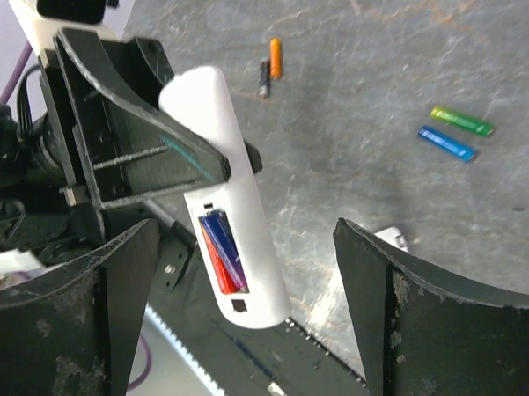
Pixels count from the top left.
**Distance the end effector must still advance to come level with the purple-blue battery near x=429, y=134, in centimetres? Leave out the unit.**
12.0

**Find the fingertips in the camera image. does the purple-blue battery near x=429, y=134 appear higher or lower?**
higher

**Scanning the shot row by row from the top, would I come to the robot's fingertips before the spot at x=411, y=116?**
no

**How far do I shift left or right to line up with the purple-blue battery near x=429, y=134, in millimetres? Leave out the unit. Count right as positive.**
+145

